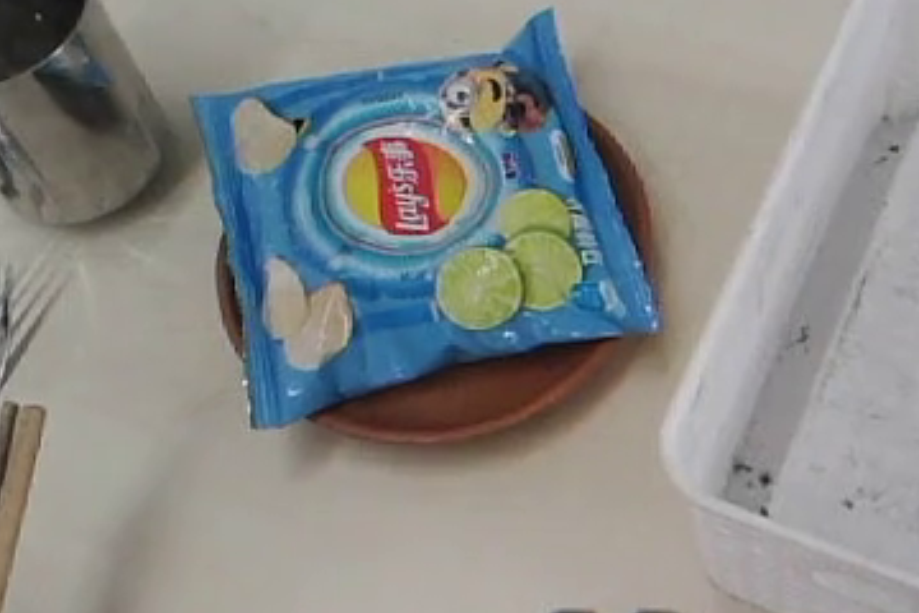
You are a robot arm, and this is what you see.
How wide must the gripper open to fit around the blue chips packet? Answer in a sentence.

The true width of the blue chips packet is 0.13 meters.

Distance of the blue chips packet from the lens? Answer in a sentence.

From the look of it, the blue chips packet is 0.40 meters from the camera.

